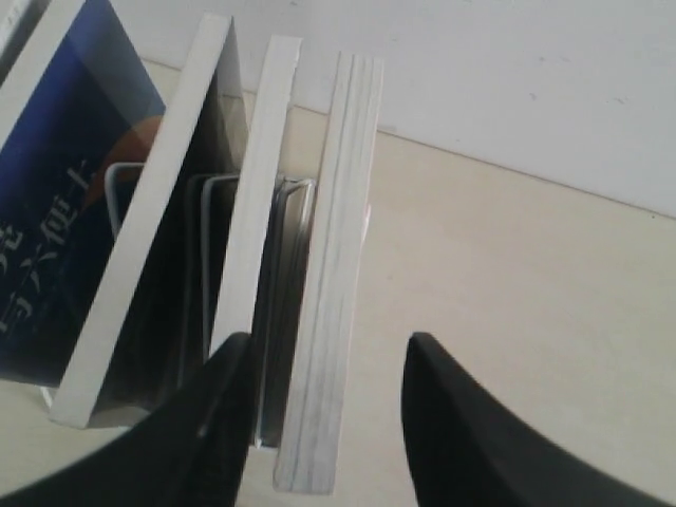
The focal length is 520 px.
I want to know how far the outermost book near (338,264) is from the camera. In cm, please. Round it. Approx. 16 cm.
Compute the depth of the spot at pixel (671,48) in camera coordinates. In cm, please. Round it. Approx. 27 cm.
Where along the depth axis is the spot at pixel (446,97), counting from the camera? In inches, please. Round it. Approx. 14 in.
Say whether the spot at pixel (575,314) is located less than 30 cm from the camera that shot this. No.
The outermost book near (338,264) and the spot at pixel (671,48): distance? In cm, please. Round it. Approx. 23 cm.
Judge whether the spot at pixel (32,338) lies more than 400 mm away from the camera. No.
